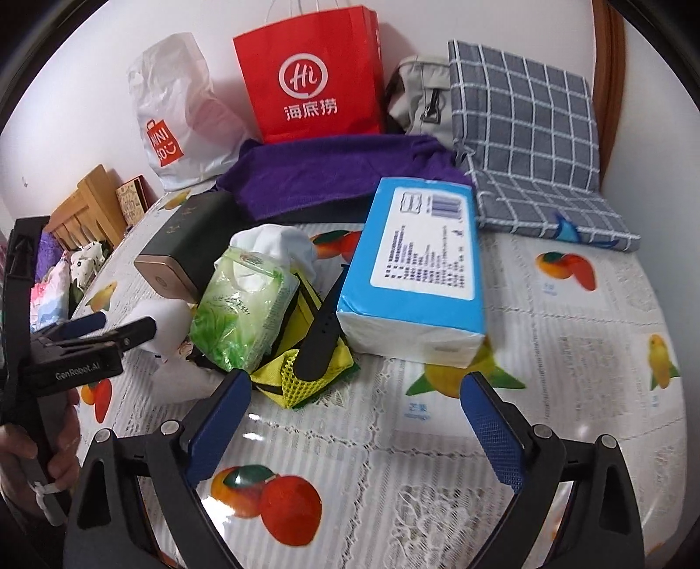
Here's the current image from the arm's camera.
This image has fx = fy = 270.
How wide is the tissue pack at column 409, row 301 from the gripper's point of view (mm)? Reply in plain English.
Edge to edge, the tissue pack at column 409, row 301 spans 85 mm.
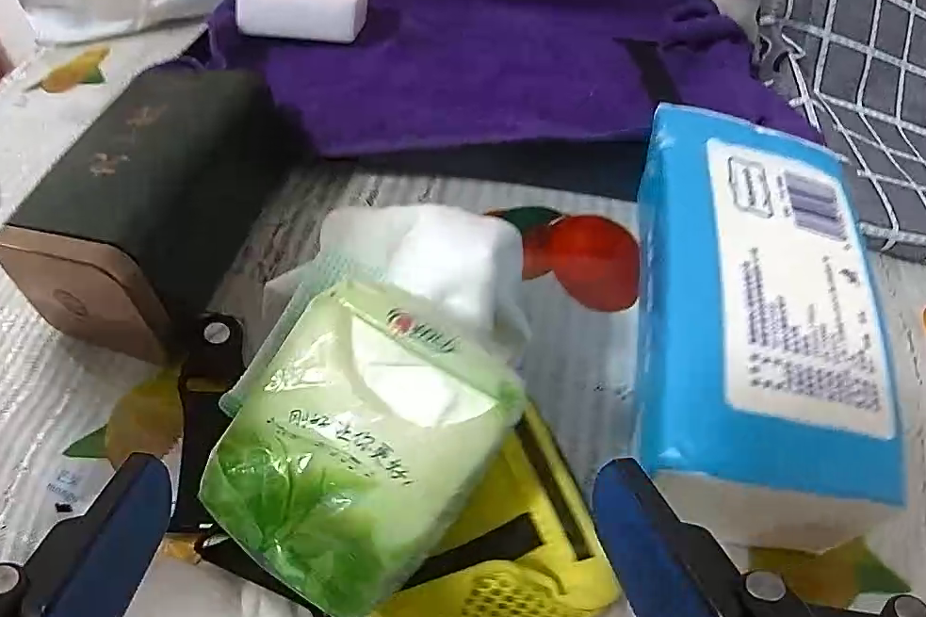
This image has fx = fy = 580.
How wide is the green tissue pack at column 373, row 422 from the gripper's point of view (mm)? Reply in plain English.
Edge to edge, the green tissue pack at column 373, row 422 spans 58 mm.
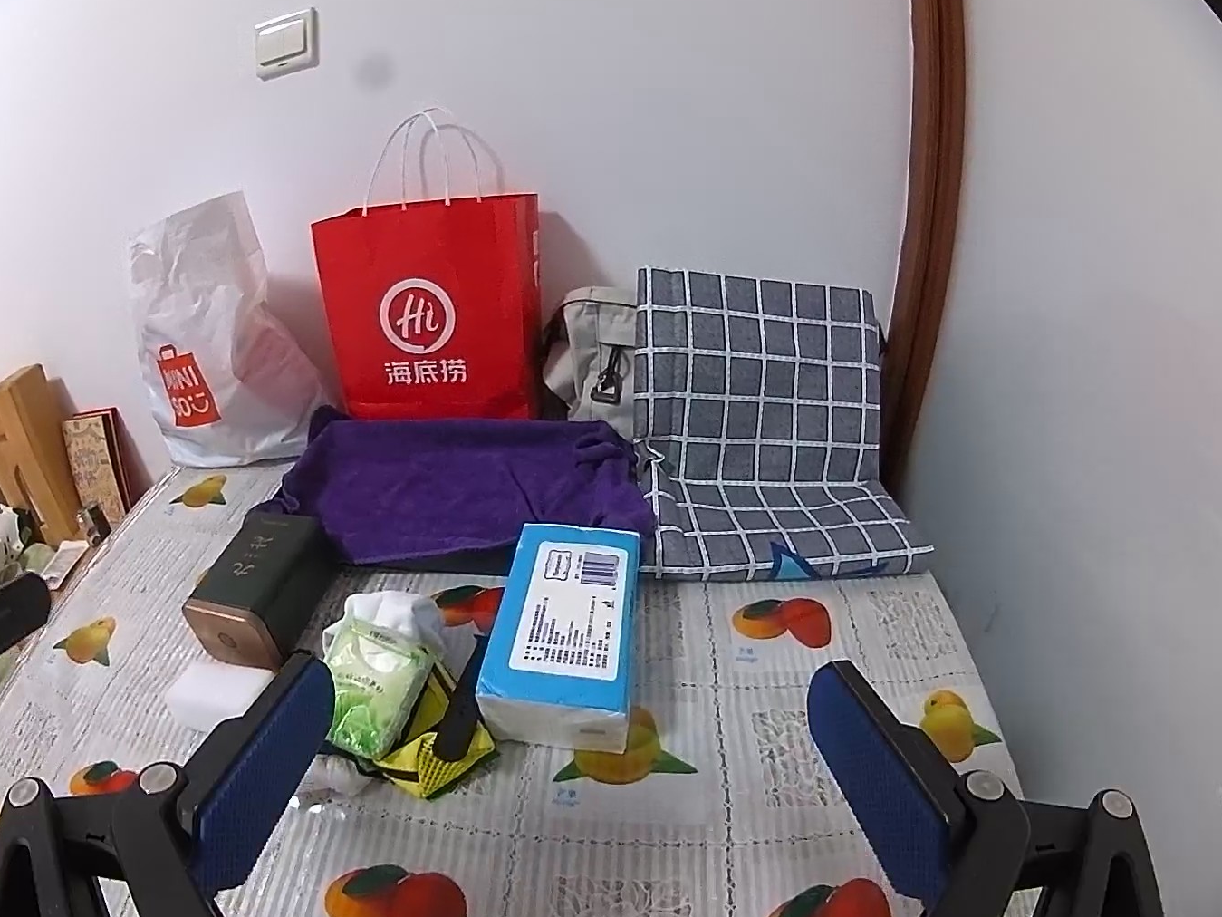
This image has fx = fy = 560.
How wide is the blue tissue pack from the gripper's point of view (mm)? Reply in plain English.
Edge to edge, the blue tissue pack spans 87 mm.
